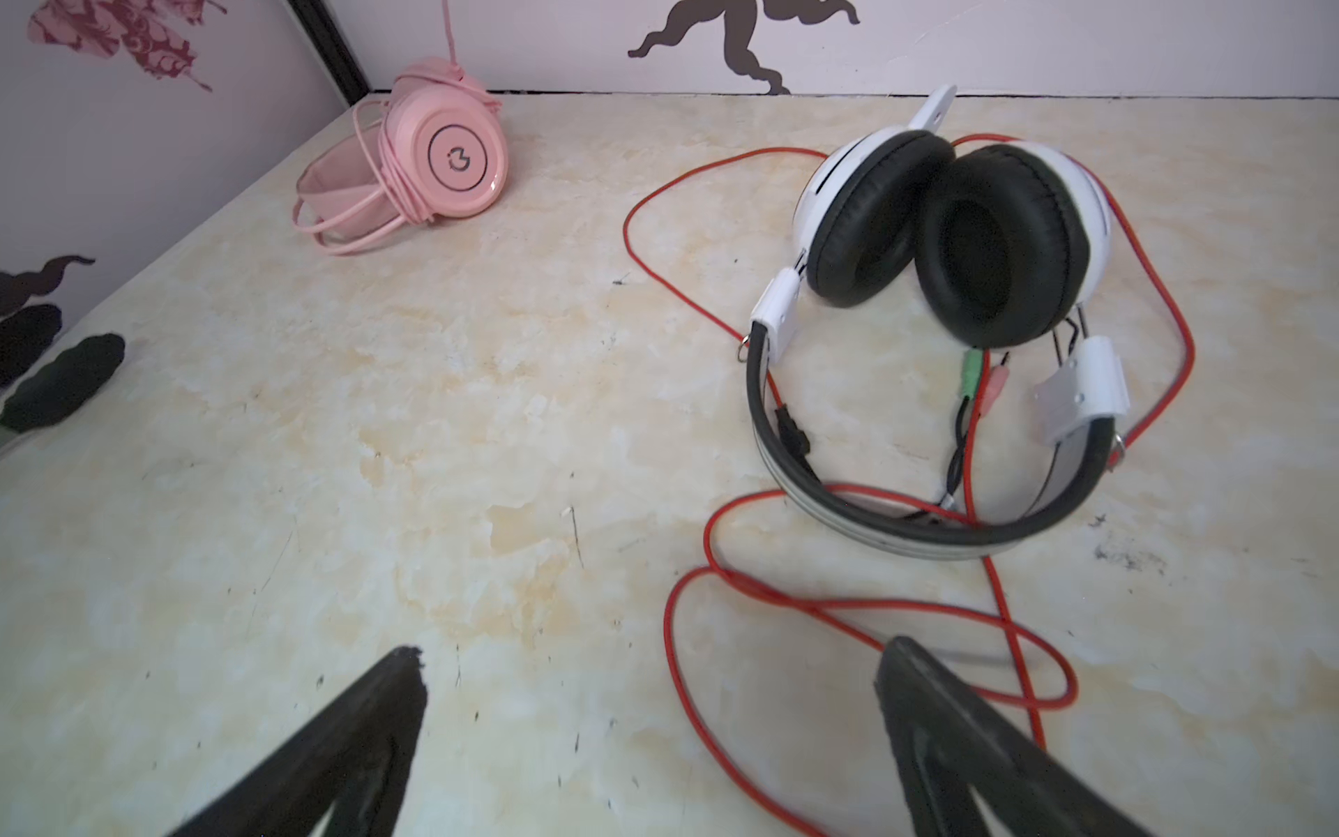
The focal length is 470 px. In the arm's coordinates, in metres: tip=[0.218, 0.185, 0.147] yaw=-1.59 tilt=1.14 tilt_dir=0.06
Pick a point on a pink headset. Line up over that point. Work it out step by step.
Pink headset: at (429, 167)
Where the gripper would land: (703, 729)
Error right in the image: about -0.201 m
Error up in the image: about 0.383 m
Image right, in the arm's axes = (cos(yaw), sin(yaw)) = (cos(-1.59), sin(-1.59)) = (-0.019, -1.000)
Image up, in the arm's axes = (-sin(yaw), cos(yaw)) = (1.000, -0.019)
Move = error right * image right + error up * image up = -0.201 * (-0.019, -1.000) + 0.383 * (1.000, -0.019) = (0.387, 0.194) m
New position = tip + move = (0.218, 0.185) + (0.387, 0.194) = (0.605, 0.379) m
Length of the move = sqrt(0.387^2 + 0.194^2) = 0.433 m
Already lined up (within 0.02 m)? 0.433 >= 0.02, so no
